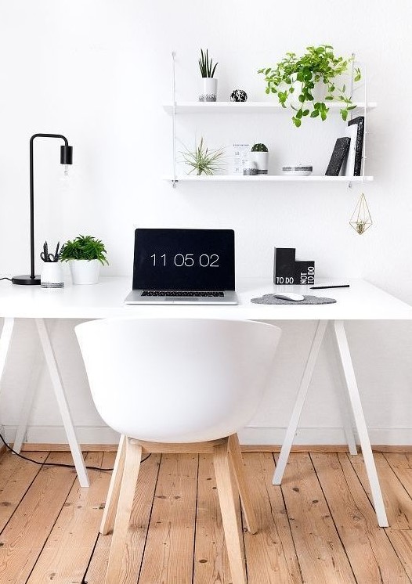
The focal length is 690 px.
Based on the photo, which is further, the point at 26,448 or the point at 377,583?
the point at 26,448

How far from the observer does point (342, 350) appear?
2.34m

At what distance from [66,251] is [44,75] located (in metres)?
0.75

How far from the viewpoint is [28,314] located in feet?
7.41

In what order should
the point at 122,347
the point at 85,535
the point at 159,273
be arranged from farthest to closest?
1. the point at 159,273
2. the point at 85,535
3. the point at 122,347

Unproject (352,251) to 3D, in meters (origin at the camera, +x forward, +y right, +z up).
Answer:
(2.94, 0.63, 0.17)

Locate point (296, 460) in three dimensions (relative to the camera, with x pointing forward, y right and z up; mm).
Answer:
(2934, 387, -722)

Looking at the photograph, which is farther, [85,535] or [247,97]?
[247,97]

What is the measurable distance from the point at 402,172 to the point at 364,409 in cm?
104

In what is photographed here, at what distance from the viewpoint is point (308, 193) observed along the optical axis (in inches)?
114

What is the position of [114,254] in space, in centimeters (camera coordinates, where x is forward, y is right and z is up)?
(296, -39, 16)

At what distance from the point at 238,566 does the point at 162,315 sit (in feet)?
2.59

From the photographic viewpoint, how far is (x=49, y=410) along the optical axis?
305 centimetres

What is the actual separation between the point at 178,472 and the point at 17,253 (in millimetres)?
1152

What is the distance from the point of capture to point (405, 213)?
9.57 ft

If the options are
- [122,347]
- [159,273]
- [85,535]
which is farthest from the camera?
[159,273]

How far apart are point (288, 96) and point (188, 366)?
1.42 m

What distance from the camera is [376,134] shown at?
286 centimetres

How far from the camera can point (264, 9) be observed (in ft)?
9.18

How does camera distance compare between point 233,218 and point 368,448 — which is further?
point 233,218

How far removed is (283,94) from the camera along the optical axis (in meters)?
2.64

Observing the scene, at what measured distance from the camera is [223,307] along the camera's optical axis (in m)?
2.26

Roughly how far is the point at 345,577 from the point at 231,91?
1.89m
